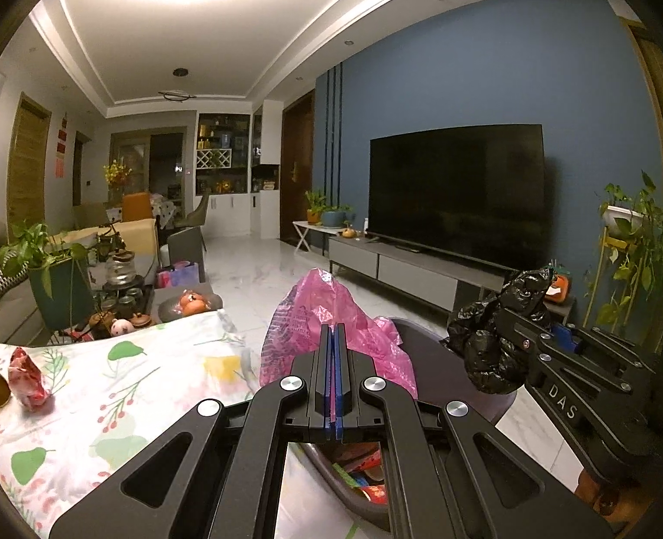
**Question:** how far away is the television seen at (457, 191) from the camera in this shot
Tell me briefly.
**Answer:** Along the camera's viewing axis, the television seen at (457, 191) is 1.450 m out.

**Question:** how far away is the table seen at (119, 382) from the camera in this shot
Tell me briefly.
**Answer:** Along the camera's viewing axis, the table seen at (119, 382) is 0.238 m out.

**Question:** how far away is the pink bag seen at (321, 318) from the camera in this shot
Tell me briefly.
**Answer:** Along the camera's viewing axis, the pink bag seen at (321, 318) is 0.119 m out.

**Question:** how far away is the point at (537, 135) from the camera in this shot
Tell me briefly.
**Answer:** Along the camera's viewing axis, the point at (537, 135) is 0.917 m out.

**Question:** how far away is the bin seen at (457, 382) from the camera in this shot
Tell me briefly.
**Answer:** Along the camera's viewing axis, the bin seen at (457, 382) is 0.295 m out.

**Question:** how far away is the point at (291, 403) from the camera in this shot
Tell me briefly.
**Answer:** Along the camera's viewing axis, the point at (291, 403) is 0.072 m out.

